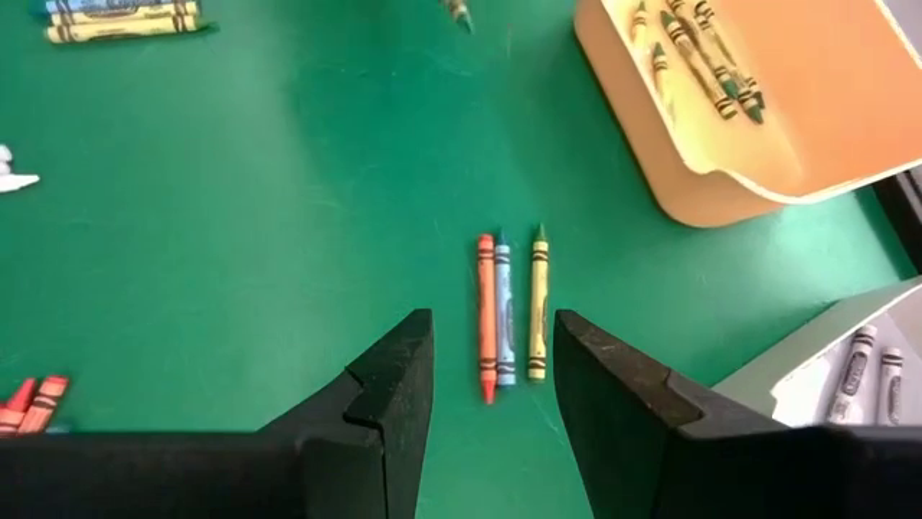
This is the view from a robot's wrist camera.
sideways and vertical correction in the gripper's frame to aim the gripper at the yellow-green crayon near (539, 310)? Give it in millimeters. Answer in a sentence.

It's 34 millimetres to the right and 65 millimetres down.

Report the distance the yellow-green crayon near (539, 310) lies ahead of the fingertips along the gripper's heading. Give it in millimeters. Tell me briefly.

Approximately 138 millimetres.

